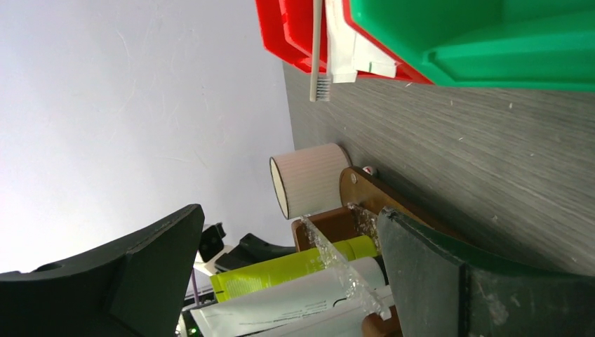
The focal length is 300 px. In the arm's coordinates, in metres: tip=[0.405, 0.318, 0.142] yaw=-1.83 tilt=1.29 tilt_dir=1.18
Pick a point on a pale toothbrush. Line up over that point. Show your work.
Pale toothbrush: pixel (317, 49)
Spot straight below the gripper: (495, 161)
Gap right in the image ≈ -0.130 m
Gap up in the image ≈ 0.026 m
Image right, in the arm's axes = (cos(yaw), sin(yaw)) = (cos(-1.83), sin(-1.83)) = (-0.256, -0.967)
Image up, in the arm's axes = (-sin(yaw), cos(yaw)) = (0.967, -0.256)
Move = gap right × image right + gap up × image up = -0.130 × (-0.256, -0.967) + 0.026 × (0.967, -0.256) = (0.058, 0.119) m
New position = tip + move = (0.405, 0.318) + (0.058, 0.119) = (0.463, 0.437) m
Distance to move = √(0.058² + 0.119²) = 0.132 m
Already lined up (within 0.02 m)? 0.132 ≥ 0.02, so no
